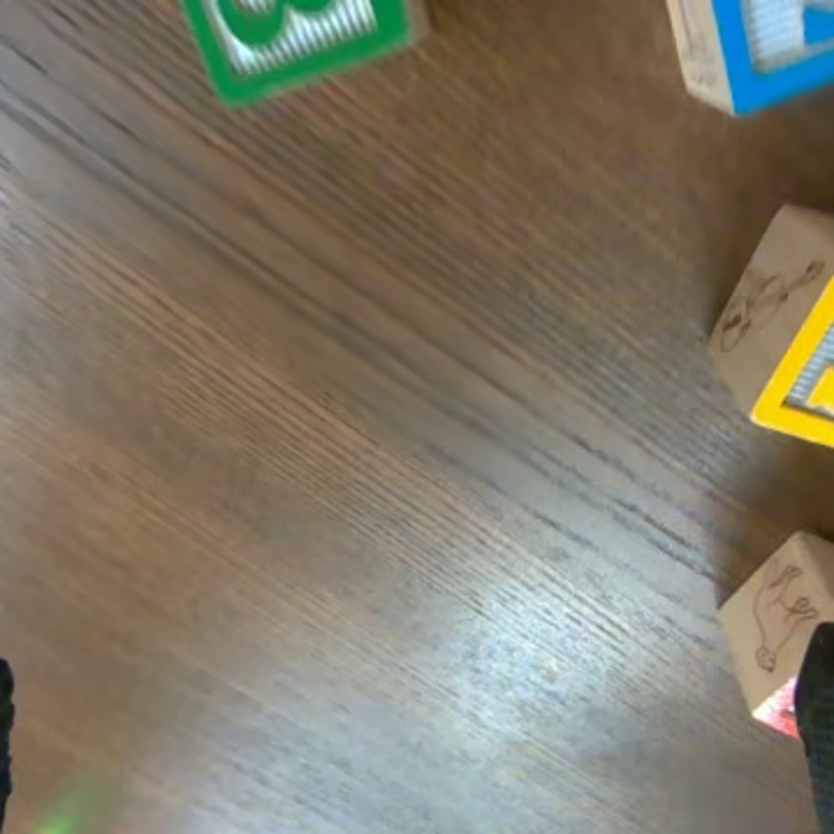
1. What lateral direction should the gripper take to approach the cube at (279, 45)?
left
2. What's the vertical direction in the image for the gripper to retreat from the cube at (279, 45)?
down
